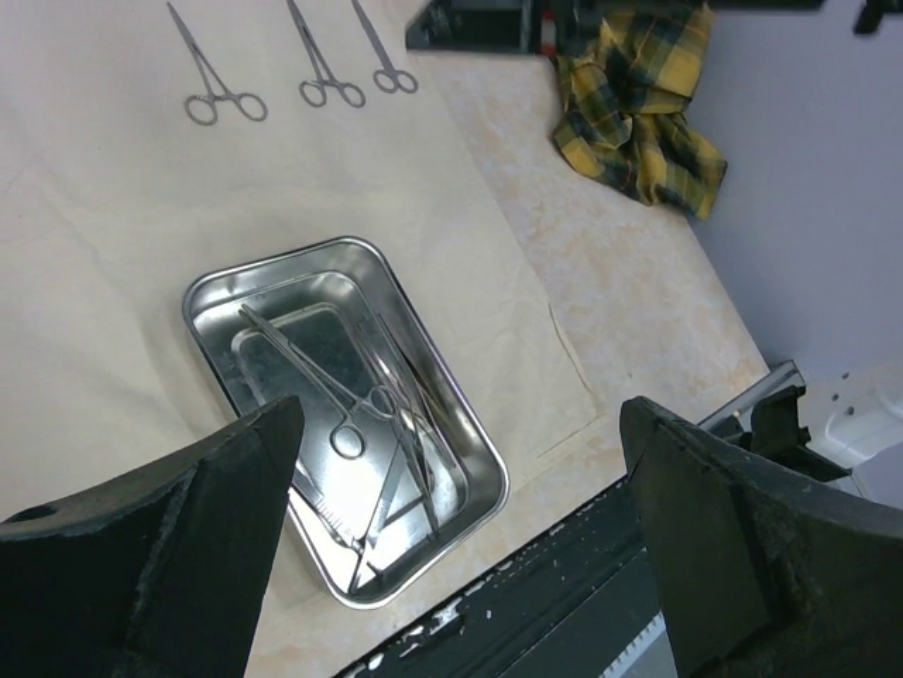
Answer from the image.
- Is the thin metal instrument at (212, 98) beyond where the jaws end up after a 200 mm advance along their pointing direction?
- yes
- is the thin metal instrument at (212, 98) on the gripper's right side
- no
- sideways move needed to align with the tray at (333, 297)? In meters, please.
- 0.105 m to the left
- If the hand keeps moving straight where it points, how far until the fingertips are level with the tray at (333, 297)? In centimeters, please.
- 23.3 cm
